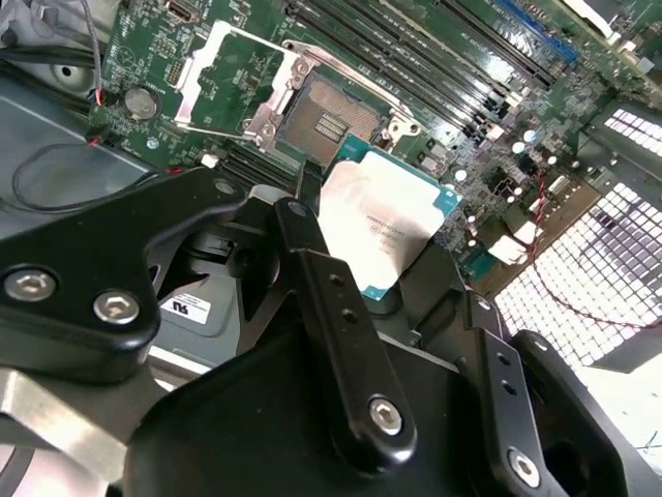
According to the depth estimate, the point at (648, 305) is 20.0cm from the camera.
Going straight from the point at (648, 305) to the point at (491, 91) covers 14.8cm.
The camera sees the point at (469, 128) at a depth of 26.7cm.
